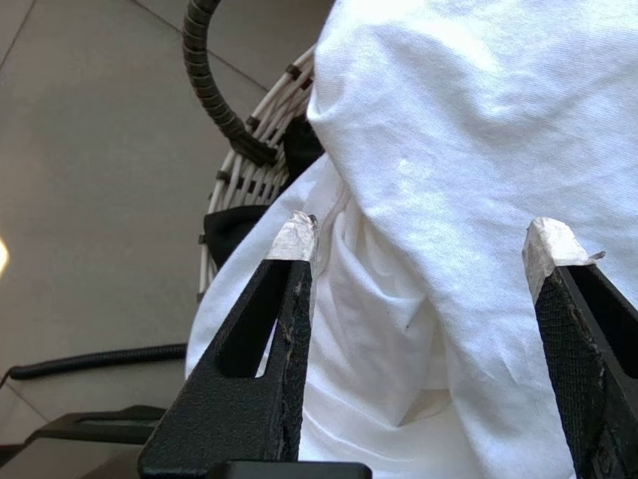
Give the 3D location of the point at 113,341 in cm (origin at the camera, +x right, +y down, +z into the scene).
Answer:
(-28.5, 14.5, 72.2)

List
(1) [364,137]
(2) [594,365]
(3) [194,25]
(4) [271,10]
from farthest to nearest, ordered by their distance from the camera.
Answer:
(4) [271,10] → (3) [194,25] → (1) [364,137] → (2) [594,365]

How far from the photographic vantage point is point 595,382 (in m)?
0.074

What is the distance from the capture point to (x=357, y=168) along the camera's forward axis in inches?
5.95

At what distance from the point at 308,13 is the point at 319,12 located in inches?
0.55

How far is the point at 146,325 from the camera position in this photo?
0.710m

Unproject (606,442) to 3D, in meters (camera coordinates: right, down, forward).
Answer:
(0.045, 0.032, 0.070)

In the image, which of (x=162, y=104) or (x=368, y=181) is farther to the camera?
(x=162, y=104)

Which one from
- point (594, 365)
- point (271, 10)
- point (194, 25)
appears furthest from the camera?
point (271, 10)

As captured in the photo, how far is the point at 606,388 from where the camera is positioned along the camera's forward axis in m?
0.070

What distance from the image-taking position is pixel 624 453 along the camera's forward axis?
64mm

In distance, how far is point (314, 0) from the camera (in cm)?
60.9

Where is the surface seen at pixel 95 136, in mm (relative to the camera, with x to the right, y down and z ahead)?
(-313, -145, 737)

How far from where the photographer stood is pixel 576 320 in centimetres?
8.2

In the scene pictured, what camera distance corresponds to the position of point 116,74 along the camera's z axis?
72.0 cm

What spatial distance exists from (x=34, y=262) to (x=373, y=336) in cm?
73.8

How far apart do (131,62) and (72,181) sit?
0.193m

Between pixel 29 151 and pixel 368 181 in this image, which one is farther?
pixel 29 151

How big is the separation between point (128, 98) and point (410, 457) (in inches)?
26.09

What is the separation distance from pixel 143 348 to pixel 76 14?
48.1 cm

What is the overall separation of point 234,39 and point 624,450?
2.198ft

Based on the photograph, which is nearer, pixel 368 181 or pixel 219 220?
pixel 368 181

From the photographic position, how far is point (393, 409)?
0.620ft
